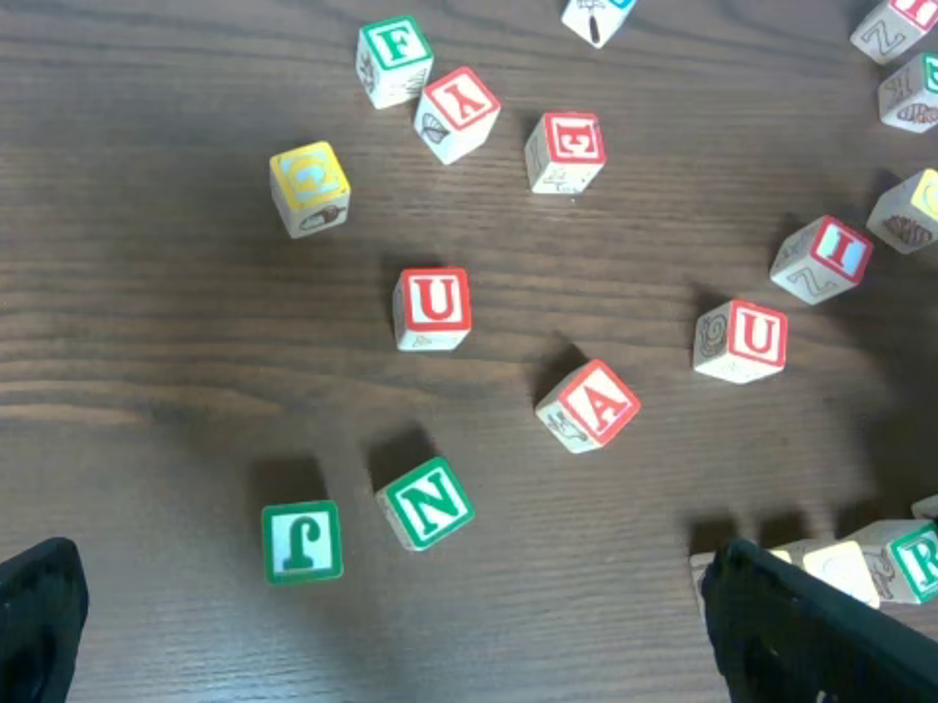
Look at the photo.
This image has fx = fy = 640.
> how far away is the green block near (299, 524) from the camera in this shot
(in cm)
25.3 cm
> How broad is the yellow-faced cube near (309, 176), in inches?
1.4 in
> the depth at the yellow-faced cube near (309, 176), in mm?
296 mm
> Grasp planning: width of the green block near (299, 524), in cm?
2.9 cm
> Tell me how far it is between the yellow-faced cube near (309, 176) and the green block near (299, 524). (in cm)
15.7 cm
